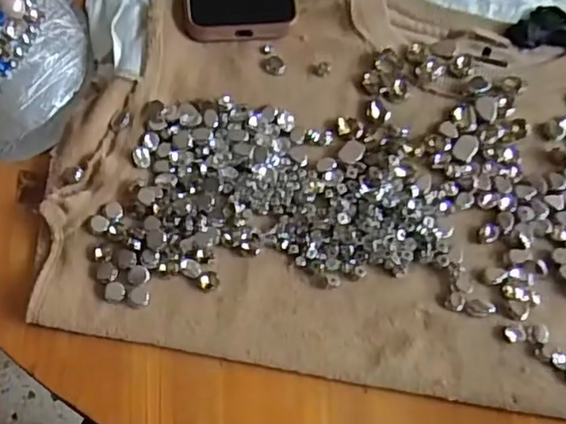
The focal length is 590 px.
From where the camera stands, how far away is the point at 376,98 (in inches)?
16.15

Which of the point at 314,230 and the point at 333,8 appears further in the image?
the point at 333,8

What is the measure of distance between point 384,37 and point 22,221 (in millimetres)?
264

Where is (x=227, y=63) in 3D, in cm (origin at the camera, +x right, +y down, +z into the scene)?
(-3.9, -9.4, 40.5)

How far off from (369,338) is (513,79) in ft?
0.626

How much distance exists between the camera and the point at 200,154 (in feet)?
1.215

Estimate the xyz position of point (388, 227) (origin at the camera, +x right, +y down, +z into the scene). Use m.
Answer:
(0.058, 0.011, 0.371)

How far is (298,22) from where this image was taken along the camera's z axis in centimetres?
43.5

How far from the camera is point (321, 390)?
0.329 m

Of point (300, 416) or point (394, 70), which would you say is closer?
point (300, 416)

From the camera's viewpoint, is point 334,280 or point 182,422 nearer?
point 182,422

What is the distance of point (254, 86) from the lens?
40.2 cm

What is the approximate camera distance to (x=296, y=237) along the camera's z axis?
359 millimetres

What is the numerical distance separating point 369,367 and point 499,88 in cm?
19.9

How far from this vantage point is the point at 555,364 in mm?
354

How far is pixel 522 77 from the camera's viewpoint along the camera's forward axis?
439 millimetres

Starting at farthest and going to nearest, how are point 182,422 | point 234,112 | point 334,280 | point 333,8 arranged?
point 333,8
point 234,112
point 334,280
point 182,422

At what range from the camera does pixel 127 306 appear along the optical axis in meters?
0.324

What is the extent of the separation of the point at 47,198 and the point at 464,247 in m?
0.247

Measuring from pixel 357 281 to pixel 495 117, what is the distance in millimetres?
139

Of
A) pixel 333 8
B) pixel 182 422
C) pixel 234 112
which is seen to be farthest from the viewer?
pixel 333 8

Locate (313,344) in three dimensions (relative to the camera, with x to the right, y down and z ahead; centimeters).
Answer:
(1.6, 7.4, 33.4)

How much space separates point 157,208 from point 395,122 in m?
0.158
